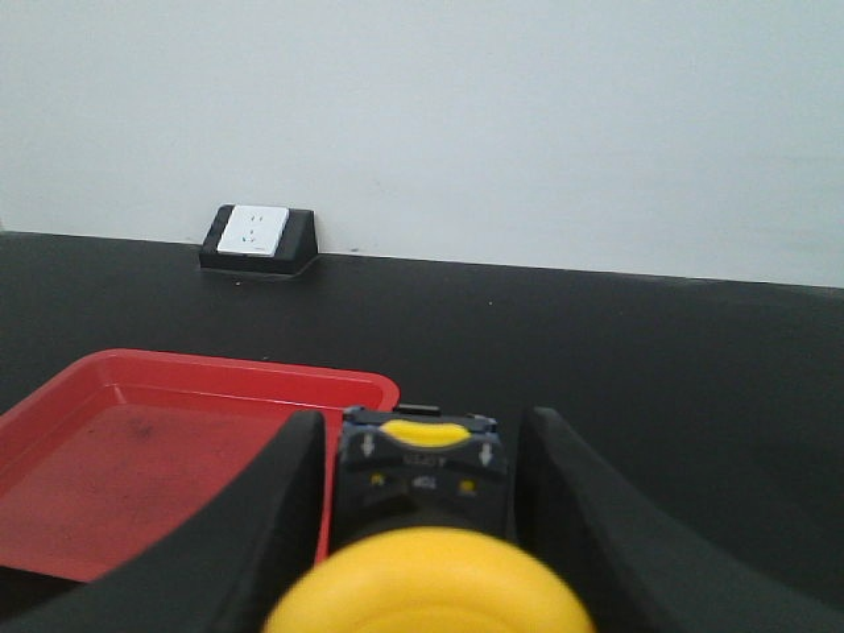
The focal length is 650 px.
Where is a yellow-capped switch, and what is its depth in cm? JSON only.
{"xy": [417, 434], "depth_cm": 10.8}
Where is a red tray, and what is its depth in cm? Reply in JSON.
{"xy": [121, 447], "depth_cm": 57.5}
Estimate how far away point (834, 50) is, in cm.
73.3
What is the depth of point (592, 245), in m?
0.896
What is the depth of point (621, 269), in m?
0.900
